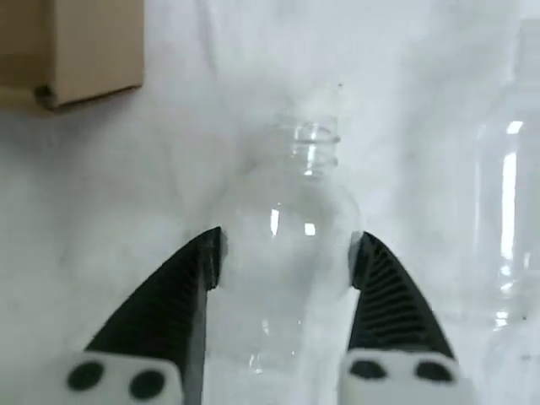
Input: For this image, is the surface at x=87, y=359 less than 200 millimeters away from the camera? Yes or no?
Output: Yes
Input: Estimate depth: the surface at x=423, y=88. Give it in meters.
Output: 0.130 meters
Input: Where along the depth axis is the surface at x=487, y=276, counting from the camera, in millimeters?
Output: 150 millimeters
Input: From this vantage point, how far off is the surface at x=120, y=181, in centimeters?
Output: 14.5 centimeters
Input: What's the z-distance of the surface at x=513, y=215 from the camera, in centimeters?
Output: 14.2 centimeters
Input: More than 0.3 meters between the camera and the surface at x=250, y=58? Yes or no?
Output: No
